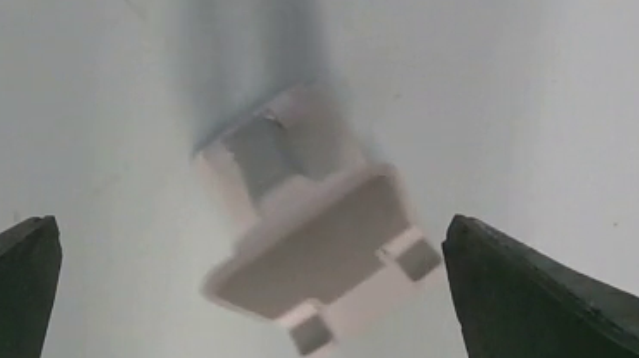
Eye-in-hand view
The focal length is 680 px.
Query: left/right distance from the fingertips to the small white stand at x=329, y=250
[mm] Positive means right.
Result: 26
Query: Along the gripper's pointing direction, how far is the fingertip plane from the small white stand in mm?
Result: 33
